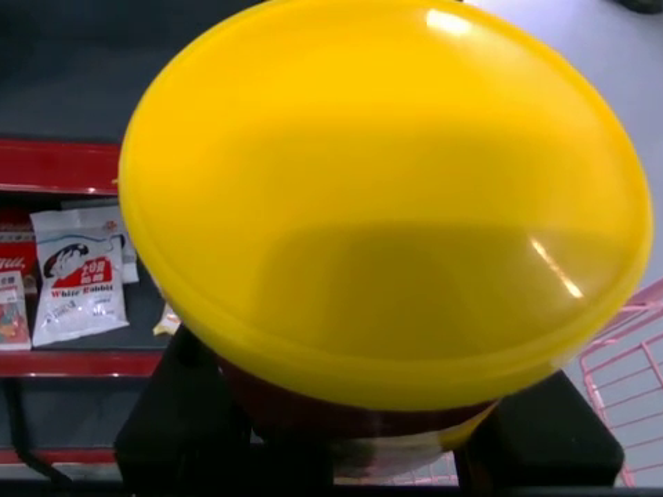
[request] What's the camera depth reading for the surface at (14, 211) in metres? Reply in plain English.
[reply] Around 0.752 m.
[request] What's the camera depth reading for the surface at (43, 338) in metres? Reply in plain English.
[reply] Around 0.645 m.
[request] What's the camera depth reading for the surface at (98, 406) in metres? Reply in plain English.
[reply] Around 0.971 m.
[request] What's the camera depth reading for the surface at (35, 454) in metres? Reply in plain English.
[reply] Around 0.908 m.
